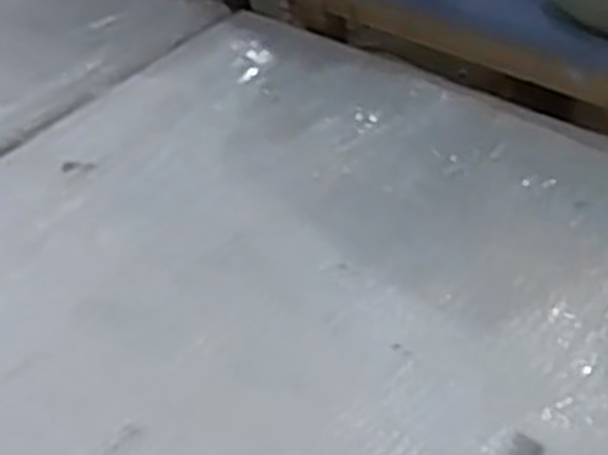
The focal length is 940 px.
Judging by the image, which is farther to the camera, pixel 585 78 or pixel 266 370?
pixel 585 78

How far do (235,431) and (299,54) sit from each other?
0.767 metres

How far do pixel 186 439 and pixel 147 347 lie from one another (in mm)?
142

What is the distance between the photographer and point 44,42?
170.5cm

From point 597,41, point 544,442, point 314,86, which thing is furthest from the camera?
point 314,86

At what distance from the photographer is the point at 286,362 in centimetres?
106.7

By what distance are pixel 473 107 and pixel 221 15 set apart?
1.852ft

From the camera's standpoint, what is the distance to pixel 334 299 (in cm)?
113.4

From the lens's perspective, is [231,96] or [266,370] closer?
[266,370]

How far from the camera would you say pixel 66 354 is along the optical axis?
1.122 meters

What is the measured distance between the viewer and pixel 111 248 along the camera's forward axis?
125.9 cm

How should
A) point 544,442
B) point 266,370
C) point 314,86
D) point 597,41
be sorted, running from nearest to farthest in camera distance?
point 544,442 < point 266,370 < point 597,41 < point 314,86

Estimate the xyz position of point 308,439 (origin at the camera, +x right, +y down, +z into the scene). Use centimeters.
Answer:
(0.5, 22.4, 98.4)

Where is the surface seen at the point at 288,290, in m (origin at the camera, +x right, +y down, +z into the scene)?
(-0.017, 0.078, 1.158)

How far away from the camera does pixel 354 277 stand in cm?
115.7

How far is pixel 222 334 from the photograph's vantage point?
1115 mm

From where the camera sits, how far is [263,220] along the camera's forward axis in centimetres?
126.7

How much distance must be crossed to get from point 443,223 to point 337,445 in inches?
14.16

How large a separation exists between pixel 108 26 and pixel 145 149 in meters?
0.377

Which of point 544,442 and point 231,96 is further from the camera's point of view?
point 231,96

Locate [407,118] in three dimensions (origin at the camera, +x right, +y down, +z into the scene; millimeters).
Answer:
(153, -160, 1383)

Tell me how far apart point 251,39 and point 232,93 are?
180mm

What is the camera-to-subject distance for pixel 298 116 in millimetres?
1431
